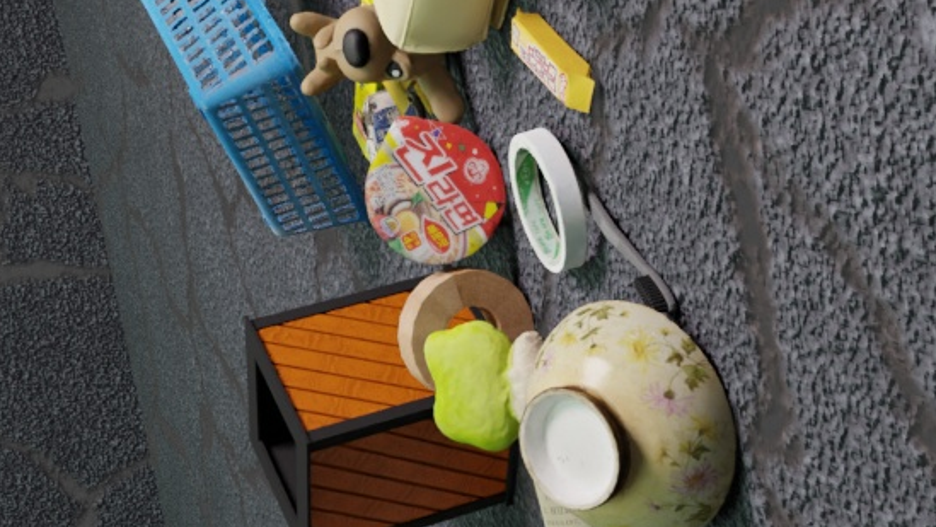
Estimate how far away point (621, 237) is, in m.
0.952
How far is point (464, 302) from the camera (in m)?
1.097
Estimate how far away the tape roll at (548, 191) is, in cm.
100.6
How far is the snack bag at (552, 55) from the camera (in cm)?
96.8
